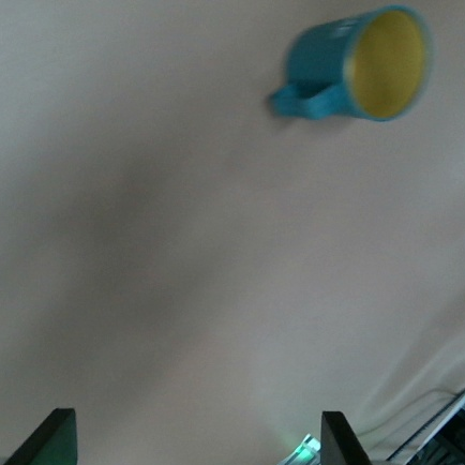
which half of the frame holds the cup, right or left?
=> right
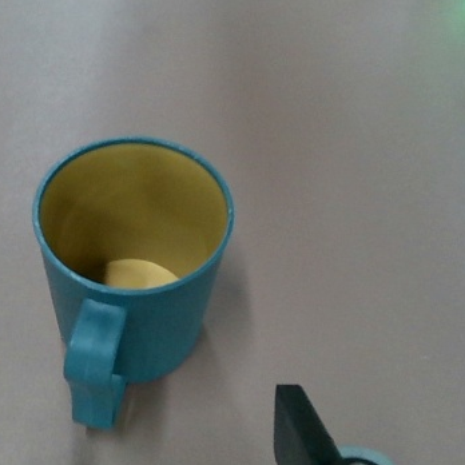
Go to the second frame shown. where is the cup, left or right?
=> left
